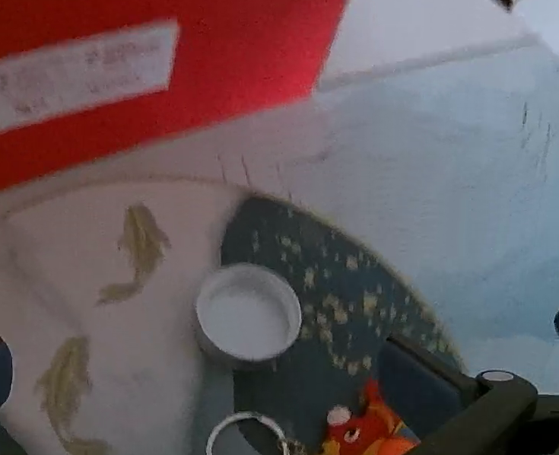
In camera coordinates, the red box at <19, 79> has a depth of 19 centimeters.
From the lens, the white cap at <249, 316> is about 21 centimeters away.
In camera coordinates, point <552, 336> has a depth of 26 centimeters.
As the crow flies, the red box at <19, 79> to the white cap at <249, 316> is 12 centimeters.
